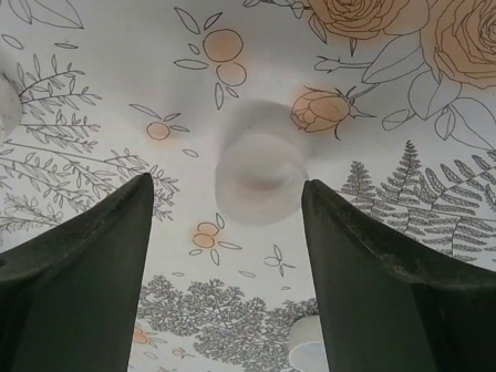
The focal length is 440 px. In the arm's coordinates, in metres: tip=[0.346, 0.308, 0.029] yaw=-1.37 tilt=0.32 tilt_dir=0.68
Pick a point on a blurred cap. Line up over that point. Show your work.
Blurred cap: pixel (259, 179)
Where the gripper would land: (233, 158)
Error right in the image ≈ 0.010 m
Error up in the image ≈ -0.010 m
Image right, in the arm's axes = (cos(yaw), sin(yaw)) = (cos(-1.37), sin(-1.37)) = (0.199, -0.980)
Image up, in the arm's axes = (-sin(yaw), cos(yaw)) = (0.980, 0.199)
Move = error right × image right + error up × image up = 0.010 × (0.199, -0.980) + (-0.010) × (0.980, 0.199) = (-0.008, -0.012) m
New position = tip + move = (0.346, 0.308) + (-0.008, -0.012) = (0.338, 0.296) m
Length of the move = √((-0.008)² + (-0.012)²) = 0.014 m
Lined up before moving (within 0.02 m)? 0.014 < 0.02, so yes
